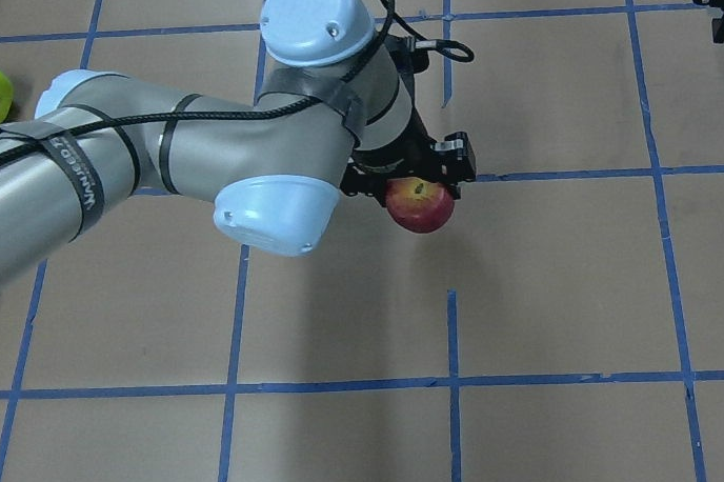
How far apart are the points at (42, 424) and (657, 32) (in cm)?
85.9
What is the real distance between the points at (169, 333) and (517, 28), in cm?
56.8
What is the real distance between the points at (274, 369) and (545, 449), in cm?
30.0
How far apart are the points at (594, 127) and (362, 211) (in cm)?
30.1
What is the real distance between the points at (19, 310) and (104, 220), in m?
0.136
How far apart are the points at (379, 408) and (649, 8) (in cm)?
61.2
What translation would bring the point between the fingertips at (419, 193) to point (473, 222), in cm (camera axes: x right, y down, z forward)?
6.2, 3.5, 6.1
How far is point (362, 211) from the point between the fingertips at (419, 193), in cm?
10.1
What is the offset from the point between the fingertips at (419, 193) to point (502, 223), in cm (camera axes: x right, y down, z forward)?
9.6, 3.6, 5.9
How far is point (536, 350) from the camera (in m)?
0.794
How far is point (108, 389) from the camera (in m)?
0.801
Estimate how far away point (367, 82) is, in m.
0.542
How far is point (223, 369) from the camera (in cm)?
80.5
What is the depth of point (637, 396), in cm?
76.8
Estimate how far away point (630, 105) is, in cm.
90.9
